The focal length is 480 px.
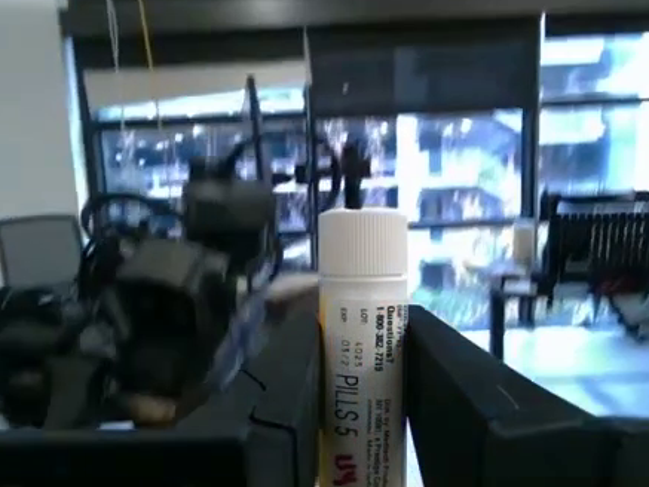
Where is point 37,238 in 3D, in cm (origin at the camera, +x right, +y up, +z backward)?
(-136.9, 2.4, -225.2)

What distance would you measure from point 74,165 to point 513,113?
9.831 ft

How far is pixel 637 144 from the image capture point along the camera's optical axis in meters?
3.48

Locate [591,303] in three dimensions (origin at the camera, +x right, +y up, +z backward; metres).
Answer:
(2.084, -0.471, -3.777)

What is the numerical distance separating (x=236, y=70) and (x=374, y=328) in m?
3.39

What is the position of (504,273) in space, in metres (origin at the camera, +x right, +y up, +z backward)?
(0.893, -0.152, -2.410)

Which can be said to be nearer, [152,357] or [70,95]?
[152,357]

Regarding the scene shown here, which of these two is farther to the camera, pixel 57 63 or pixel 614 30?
pixel 614 30

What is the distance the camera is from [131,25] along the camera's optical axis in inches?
122.81

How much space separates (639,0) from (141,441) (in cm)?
413.4

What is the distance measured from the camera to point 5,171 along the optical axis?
2.87 meters

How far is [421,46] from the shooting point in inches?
130.33

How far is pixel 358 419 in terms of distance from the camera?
0.09 meters

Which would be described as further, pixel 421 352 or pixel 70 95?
pixel 70 95

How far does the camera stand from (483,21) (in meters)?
3.28

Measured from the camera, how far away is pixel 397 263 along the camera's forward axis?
0.311 feet

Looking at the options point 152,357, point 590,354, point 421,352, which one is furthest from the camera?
point 590,354

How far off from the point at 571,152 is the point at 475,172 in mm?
696

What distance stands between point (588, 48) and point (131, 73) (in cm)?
312.8

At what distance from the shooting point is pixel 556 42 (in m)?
3.33

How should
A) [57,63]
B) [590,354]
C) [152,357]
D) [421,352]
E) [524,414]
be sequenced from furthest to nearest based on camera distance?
[590,354] > [57,63] > [152,357] > [421,352] > [524,414]

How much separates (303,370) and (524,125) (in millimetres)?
3755

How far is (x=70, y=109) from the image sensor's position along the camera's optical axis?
9.915 ft
